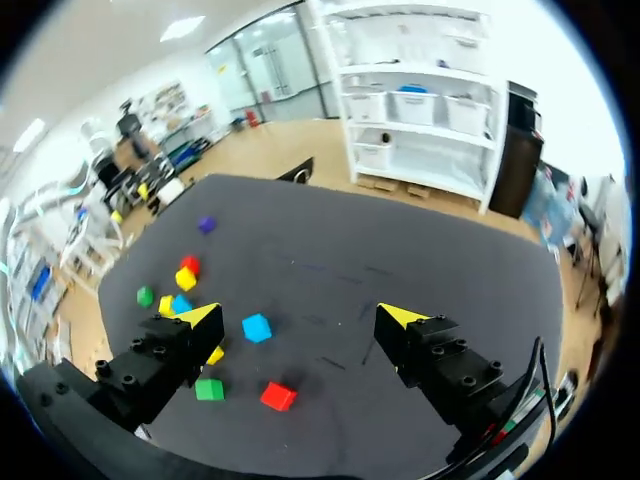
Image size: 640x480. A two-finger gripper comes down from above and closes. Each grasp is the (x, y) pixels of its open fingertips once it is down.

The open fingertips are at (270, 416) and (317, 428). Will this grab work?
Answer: No

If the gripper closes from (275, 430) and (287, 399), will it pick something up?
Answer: No

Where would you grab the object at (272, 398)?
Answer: [[265, 387], [299, 405]]

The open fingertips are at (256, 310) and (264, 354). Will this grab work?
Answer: Yes

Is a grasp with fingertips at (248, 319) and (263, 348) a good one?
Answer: Yes

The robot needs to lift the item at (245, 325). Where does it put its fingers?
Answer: [[244, 336], [276, 325]]

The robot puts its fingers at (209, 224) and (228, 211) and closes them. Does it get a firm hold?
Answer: No

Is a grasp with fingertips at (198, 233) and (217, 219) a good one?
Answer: Yes

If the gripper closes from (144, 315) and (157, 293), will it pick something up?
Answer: No

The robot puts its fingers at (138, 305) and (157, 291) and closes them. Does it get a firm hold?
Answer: Yes

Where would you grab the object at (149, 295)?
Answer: [[141, 309], [154, 287]]

